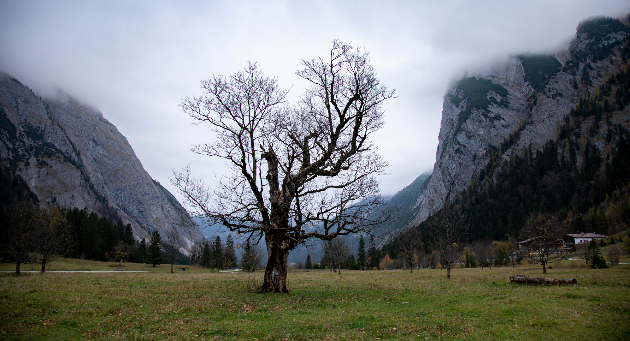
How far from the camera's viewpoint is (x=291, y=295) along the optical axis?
13289mm

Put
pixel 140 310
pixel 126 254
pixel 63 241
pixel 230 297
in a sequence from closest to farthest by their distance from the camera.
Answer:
pixel 140 310, pixel 230 297, pixel 63 241, pixel 126 254

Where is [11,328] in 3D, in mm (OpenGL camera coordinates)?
(-7127, -3715, -6340)

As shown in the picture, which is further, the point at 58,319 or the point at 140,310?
the point at 140,310

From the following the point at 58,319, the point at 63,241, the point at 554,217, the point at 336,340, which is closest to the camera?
the point at 336,340

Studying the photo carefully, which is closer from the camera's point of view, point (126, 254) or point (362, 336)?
point (362, 336)

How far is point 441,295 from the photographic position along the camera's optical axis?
13750mm

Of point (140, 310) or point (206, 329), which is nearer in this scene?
point (206, 329)

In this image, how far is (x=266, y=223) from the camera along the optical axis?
14.2 metres

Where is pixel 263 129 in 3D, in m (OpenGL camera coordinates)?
(-2.72, 2.15, -14.34)

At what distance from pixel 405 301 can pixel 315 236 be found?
517 centimetres

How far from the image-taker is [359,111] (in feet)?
47.6

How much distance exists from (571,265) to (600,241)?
39.8 metres

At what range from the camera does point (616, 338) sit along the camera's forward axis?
19.5 ft

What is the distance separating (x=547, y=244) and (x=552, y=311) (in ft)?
85.6

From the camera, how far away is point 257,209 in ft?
45.2

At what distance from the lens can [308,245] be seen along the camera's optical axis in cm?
1367

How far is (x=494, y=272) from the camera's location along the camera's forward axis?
32.8 meters

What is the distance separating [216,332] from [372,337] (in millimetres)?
3991

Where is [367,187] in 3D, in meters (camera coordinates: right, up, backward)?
(2.48, -0.81, -12.77)

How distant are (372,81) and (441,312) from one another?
1088 cm

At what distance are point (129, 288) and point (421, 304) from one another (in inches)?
622

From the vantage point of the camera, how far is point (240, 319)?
28.0 ft
